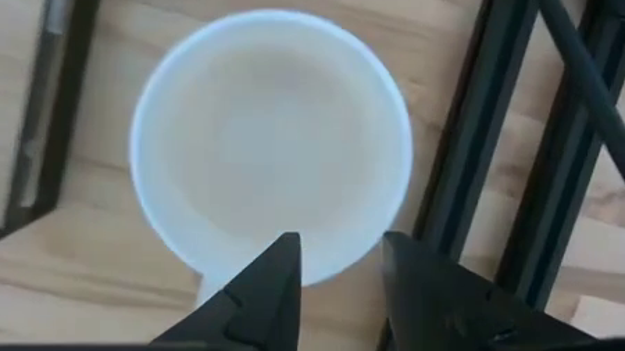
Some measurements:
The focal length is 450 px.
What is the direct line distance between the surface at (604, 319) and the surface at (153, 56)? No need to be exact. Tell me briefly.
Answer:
Straight line: 278mm.
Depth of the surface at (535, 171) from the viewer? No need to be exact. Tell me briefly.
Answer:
I'd estimate 238mm.
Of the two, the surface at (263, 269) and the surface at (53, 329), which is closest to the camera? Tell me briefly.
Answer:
The surface at (263, 269) is closer.
